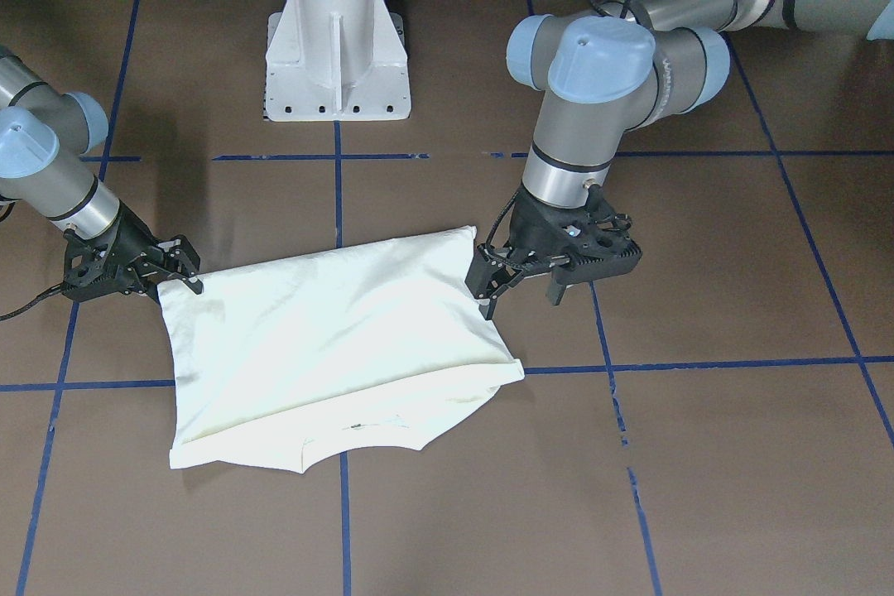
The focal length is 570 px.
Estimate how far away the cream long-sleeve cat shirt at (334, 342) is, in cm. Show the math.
Actual size: about 28.7 cm
Edges: (318, 251), (350, 433)
Apparent size = sqrt((350 - 318)^2 + (433 - 251)^2) = 185 px
Depth = focal length * actual size / apparent size = 570 * 28.7 / 185 = 88.4 cm
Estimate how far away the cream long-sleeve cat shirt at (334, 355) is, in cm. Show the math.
Actual size: about 47.9 cm
Edges: (172, 383), (496, 327)
Apparent size = sqrt((496 - 172)^2 + (383 - 327)^2) = 329 px
Depth = focal length * actual size / apparent size = 570 * 47.9 / 329 = 83.0 cm
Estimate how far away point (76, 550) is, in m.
0.723
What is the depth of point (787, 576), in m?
0.749
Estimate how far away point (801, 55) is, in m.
1.162
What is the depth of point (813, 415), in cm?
84.3
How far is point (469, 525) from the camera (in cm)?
75.6
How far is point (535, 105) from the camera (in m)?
1.069
